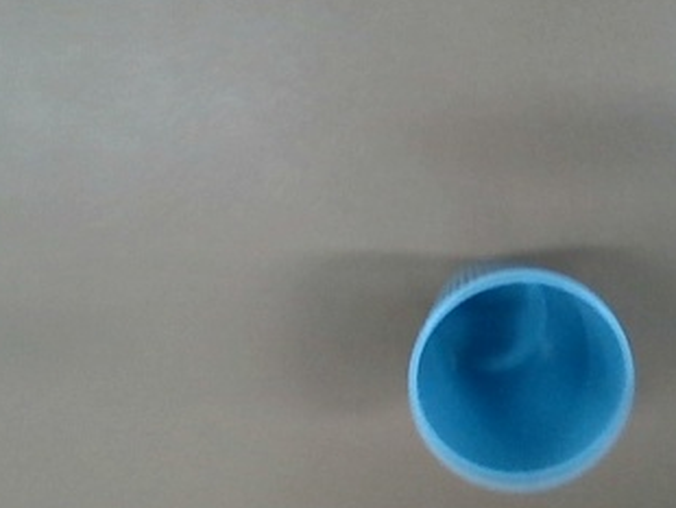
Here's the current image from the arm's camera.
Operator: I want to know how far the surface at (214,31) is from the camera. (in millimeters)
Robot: 392
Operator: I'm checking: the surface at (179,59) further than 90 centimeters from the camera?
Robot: no
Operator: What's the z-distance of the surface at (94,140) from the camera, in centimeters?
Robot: 40.3
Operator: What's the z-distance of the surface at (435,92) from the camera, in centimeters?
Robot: 39.0
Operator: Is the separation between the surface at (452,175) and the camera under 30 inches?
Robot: yes
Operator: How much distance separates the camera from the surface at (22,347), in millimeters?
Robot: 422
